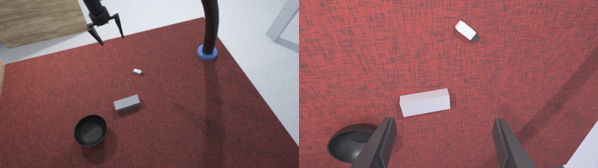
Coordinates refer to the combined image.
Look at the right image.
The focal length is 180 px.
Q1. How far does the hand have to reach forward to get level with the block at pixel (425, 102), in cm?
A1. Still 18.2 centimetres.

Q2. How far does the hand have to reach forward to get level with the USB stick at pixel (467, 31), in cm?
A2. Still 20.6 centimetres.

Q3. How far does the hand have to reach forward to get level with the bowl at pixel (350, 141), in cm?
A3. Still 16.9 centimetres.

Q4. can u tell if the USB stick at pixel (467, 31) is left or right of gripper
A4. The answer is right.

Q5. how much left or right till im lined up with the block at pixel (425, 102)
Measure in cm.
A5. That's 4.3 centimetres to the left.

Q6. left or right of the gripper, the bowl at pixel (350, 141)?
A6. Should be left.

